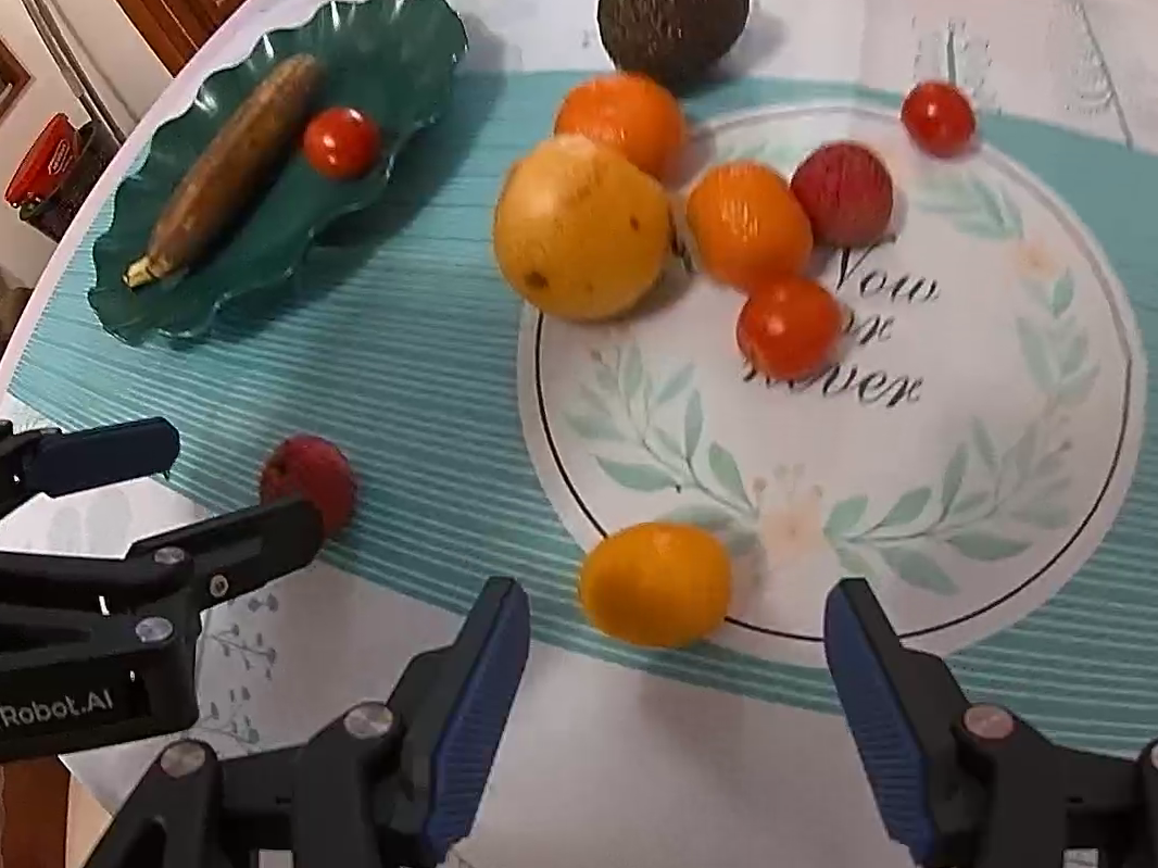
Which way along the image's horizontal axis does the large yellow fruit at pixel 579,222 need to go to meet the red fruit at pixel 845,192? Reply with left or right.
right

State whether the red fruit at pixel 845,192 lies to the right or left of the avocado as seen in the image.
right

is the large yellow fruit at pixel 579,222 less than 7.7 cm across
yes

